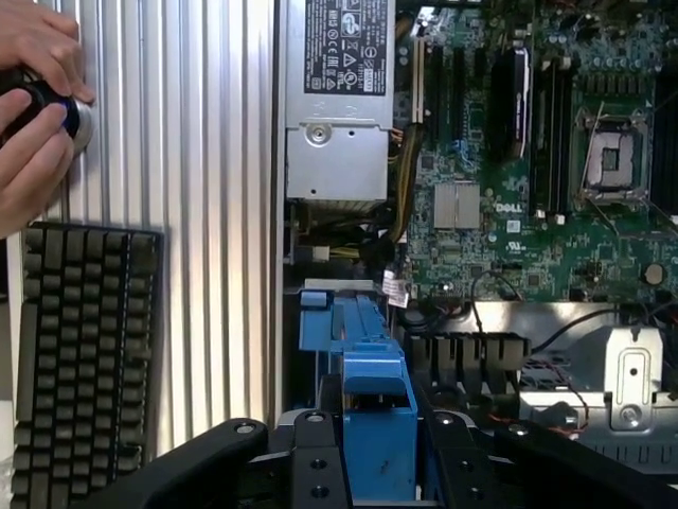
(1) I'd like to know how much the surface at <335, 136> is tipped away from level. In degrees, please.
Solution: 4 degrees
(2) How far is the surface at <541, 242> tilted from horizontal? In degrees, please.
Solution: 0 degrees
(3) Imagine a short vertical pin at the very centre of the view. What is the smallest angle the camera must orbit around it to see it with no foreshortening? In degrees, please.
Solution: 87 degrees
